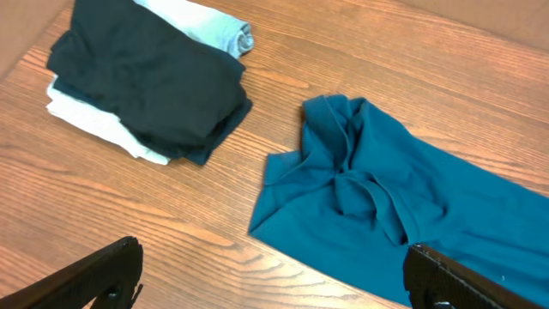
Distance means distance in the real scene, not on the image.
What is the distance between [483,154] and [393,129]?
17.0 cm

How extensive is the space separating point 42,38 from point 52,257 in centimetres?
37.5

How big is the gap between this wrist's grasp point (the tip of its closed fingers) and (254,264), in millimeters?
313

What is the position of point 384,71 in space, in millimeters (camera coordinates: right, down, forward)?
(195, -149, 496)

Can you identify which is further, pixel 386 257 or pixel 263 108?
pixel 263 108

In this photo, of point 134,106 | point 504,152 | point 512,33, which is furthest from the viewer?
point 512,33

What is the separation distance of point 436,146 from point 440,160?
0.029 metres

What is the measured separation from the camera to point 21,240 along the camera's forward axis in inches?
14.91

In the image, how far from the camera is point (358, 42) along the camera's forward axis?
1.686ft

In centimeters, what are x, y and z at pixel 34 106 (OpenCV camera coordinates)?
(-38.5, -7.7, 44.1)

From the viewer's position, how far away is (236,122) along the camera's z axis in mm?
437

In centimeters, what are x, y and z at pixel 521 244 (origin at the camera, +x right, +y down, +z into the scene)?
(36.3, 13.2, 40.8)

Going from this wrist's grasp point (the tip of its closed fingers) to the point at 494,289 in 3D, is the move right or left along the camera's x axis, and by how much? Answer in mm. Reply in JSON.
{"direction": "right", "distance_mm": 51}

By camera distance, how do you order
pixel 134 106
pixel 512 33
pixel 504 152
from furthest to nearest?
pixel 512 33, pixel 504 152, pixel 134 106

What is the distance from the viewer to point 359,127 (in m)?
0.402

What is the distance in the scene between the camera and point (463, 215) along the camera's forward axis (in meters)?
0.408

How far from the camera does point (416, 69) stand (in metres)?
0.501

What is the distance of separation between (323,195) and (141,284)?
10.86 inches

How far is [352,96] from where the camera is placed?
476 millimetres

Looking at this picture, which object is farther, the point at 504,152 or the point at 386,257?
the point at 504,152

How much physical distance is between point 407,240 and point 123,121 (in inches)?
16.19

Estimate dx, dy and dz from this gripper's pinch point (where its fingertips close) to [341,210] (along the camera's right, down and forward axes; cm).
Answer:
(9.2, 4.3, 29.0)

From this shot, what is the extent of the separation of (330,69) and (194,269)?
386mm

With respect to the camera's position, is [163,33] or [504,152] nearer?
[163,33]

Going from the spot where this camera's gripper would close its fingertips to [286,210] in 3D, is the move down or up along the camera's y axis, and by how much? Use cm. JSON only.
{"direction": "down", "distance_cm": 4.5}

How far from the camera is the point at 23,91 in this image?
1.472 feet

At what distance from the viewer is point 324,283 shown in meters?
0.380
